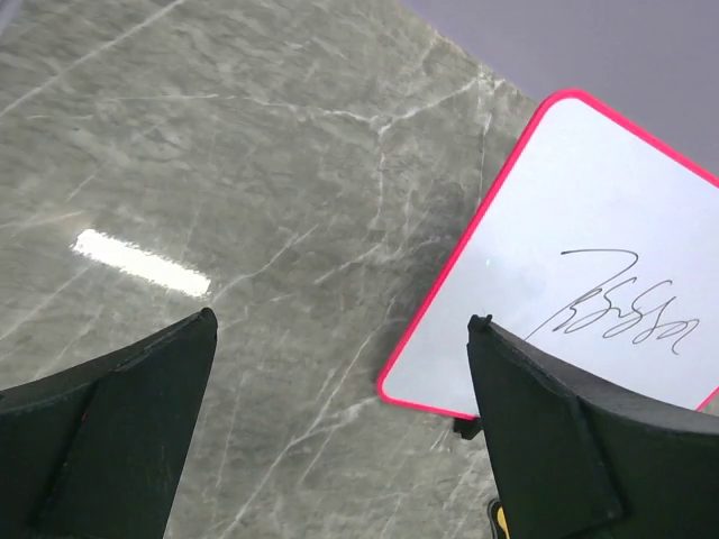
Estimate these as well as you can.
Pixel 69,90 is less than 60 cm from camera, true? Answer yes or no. Yes
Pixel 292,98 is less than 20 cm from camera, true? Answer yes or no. No
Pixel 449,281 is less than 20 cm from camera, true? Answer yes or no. No
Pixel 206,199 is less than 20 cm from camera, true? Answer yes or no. No
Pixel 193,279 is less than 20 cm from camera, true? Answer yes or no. No
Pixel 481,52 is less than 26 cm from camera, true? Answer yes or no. No
